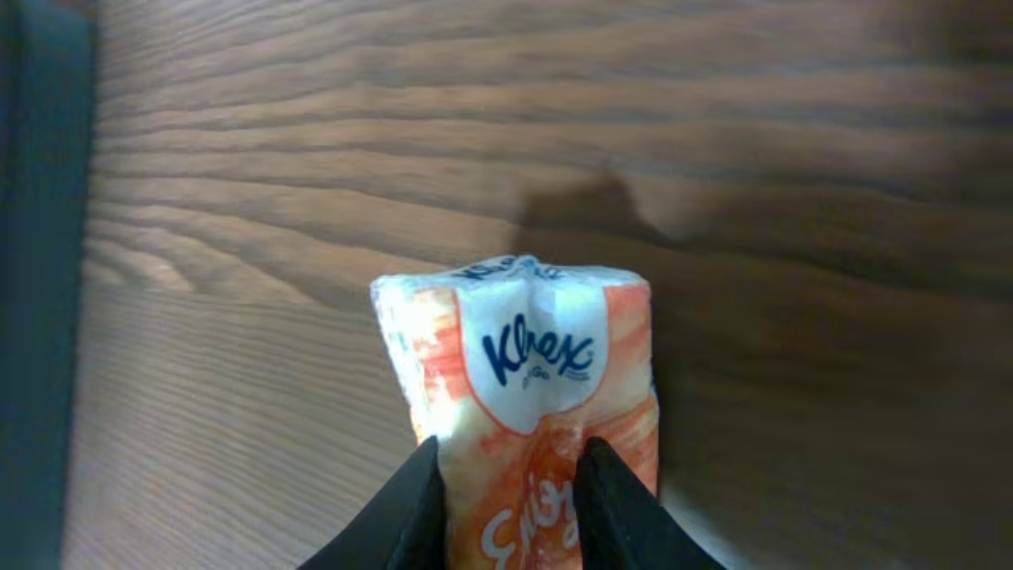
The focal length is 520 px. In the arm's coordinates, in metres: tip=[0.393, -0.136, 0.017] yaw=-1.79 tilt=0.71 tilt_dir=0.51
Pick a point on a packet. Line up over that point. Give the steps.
Packet: pixel (518, 333)
Spot straight below the gripper: (506, 467)
Error right in the picture ~ 0.011 m
Error up in the picture ~ 0.025 m
Picture right, in the arm's axes = (cos(yaw), sin(yaw)) = (cos(-1.79), sin(-1.79)) = (-0.217, -0.976)
Picture up, in the arm's axes = (-sin(yaw), cos(yaw)) = (0.976, -0.217)
Move = error right * picture right + error up * picture up = 0.011 * (-0.217, -0.976) + 0.025 * (0.976, -0.217) = (0.022, -0.016) m
Target = tip + move = (0.393, -0.136) + (0.022, -0.016) = (0.415, -0.152) m
Length of the move = sqrt(0.022**2 + (-0.016)**2) = 0.027 m
Lined up already (within 0.02 m)? 0.027 >= 0.02, so no
